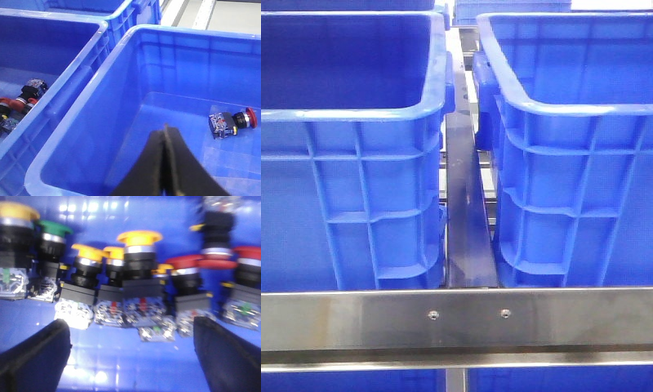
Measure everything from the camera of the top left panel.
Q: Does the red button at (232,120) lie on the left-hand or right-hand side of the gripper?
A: That's right.
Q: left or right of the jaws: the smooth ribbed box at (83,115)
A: The answer is left.
